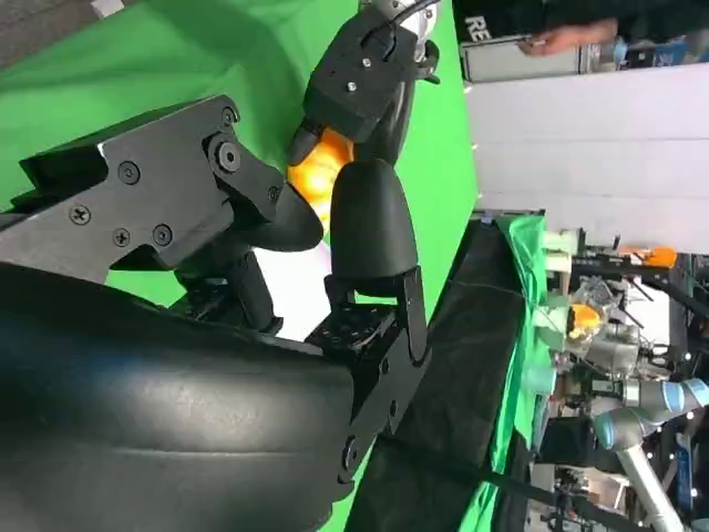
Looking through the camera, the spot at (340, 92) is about 29.1 centimeters away.
